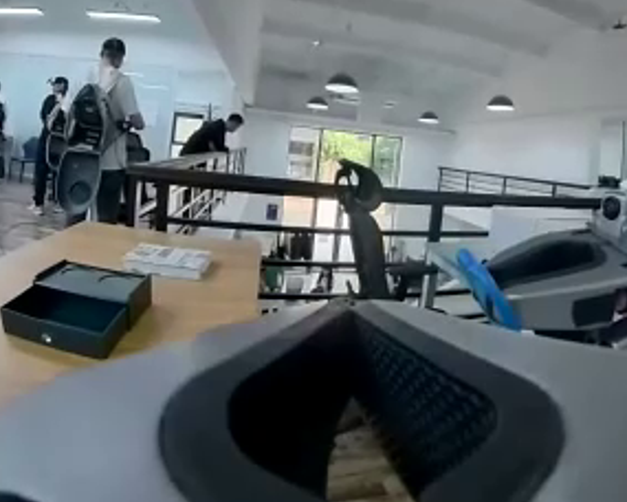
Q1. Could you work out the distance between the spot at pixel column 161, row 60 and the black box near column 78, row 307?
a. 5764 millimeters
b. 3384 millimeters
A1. a

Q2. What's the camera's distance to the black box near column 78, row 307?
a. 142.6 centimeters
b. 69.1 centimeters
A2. b

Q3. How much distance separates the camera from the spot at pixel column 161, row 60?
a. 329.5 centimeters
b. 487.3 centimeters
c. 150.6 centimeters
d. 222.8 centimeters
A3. b

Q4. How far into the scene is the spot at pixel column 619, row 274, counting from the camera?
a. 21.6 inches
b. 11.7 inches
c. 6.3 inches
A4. c

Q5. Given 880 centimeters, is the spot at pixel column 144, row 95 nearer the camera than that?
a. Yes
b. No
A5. a

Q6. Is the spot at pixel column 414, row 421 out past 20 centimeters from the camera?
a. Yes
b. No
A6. b

